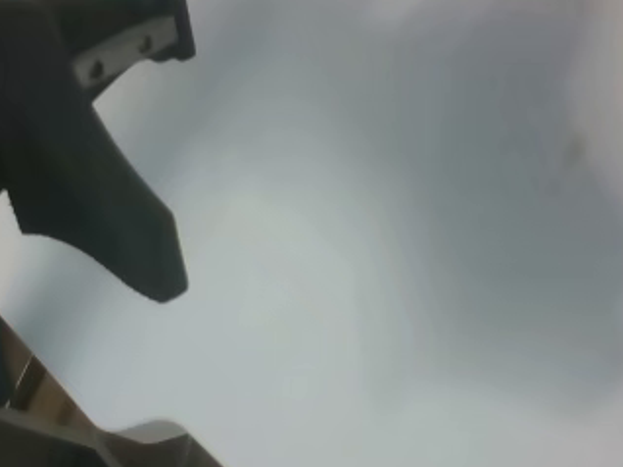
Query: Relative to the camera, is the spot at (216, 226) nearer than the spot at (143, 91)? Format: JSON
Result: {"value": true}
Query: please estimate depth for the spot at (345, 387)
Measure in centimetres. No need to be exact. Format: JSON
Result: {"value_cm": 34}
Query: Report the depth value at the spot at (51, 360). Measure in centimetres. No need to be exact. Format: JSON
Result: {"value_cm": 49}
